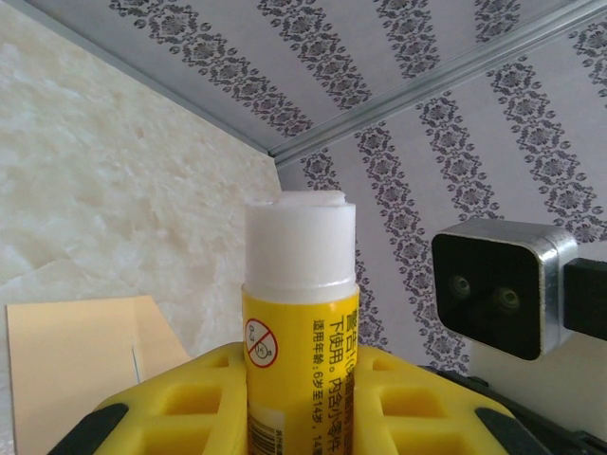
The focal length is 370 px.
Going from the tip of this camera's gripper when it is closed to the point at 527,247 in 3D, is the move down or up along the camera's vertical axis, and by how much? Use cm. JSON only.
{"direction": "up", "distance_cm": 2.9}

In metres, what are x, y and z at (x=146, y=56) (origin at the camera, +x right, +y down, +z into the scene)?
(-0.208, -0.241, 0.511)

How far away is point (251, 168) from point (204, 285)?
0.975 feet

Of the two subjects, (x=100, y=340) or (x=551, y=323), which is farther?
(x=100, y=340)

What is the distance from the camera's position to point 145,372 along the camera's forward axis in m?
0.349

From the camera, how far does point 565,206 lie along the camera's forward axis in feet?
2.006

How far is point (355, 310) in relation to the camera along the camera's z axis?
77 mm

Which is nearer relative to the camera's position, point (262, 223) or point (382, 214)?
point (262, 223)

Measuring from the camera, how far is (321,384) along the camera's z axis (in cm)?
7.2

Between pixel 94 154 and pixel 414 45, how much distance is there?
1.766 feet

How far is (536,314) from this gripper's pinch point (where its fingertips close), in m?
0.079

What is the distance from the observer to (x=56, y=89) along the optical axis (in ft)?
1.209

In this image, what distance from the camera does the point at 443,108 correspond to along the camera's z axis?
721mm

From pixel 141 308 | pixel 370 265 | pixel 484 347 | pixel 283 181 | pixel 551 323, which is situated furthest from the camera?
pixel 283 181

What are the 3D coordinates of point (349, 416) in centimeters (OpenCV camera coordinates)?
(1.1, 3.9, 7.8)

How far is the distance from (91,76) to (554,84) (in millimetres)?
719

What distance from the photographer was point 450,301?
0.145 m

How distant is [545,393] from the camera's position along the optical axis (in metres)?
0.134

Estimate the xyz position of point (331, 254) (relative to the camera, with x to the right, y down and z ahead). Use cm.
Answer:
(0.7, 0.5, 7.2)

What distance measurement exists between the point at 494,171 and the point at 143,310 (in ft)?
2.027

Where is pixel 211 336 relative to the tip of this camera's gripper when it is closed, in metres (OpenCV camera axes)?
(-0.103, 0.093, 0.352)

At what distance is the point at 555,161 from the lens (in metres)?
0.626

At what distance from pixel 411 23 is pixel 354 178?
11.99 inches

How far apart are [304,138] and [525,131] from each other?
423mm

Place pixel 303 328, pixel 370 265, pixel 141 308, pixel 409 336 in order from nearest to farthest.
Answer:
1. pixel 303 328
2. pixel 141 308
3. pixel 409 336
4. pixel 370 265

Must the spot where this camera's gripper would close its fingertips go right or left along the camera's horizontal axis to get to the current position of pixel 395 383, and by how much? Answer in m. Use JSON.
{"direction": "right", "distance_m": 0.018}
